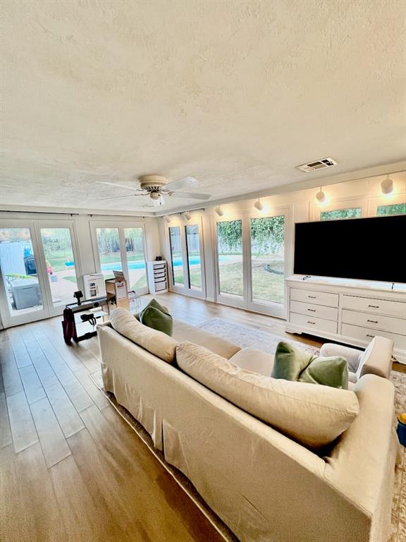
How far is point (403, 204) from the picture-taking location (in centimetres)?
274

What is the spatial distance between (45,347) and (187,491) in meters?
3.13

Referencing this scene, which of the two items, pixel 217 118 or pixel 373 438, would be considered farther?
pixel 217 118

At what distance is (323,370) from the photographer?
121 cm

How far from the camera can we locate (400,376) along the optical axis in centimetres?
238

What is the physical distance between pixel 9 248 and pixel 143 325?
4.02 metres

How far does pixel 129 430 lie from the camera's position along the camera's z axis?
186cm

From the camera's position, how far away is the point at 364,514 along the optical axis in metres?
0.68

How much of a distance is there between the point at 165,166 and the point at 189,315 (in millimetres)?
3054

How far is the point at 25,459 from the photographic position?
1656mm

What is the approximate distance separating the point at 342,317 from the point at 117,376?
2.92m

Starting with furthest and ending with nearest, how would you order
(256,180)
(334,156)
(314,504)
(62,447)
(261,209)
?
(261,209) > (256,180) > (334,156) > (62,447) > (314,504)

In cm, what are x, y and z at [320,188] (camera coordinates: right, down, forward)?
(180, -126, 333)

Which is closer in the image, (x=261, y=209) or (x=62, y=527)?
(x=62, y=527)

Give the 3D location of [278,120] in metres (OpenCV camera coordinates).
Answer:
(0.53, -1.06, 1.52)

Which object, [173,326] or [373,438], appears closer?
[373,438]

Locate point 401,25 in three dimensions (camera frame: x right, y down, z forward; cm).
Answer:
(78, -96, 85)

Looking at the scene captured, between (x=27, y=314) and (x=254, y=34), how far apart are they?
556 centimetres

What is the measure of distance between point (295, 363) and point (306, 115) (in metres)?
1.62

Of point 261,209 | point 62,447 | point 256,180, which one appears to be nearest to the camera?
point 62,447

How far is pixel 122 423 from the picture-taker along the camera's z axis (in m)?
1.93

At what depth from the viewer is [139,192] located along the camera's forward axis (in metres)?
3.45

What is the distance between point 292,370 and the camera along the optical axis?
124 centimetres
